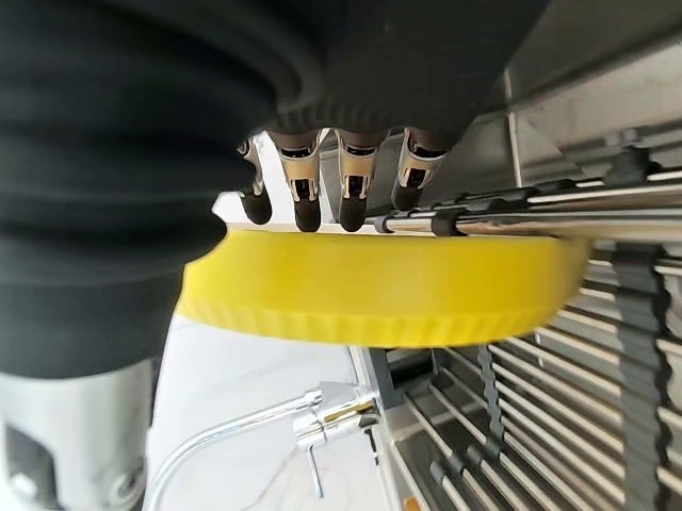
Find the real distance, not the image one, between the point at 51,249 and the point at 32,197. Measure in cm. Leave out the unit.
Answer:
0.8
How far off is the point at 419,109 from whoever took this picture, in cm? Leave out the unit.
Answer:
8.4
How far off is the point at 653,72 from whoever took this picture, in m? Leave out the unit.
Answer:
0.173
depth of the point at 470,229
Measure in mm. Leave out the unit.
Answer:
179
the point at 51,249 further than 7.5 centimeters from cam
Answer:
No.
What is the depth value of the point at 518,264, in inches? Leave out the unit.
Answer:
5.8
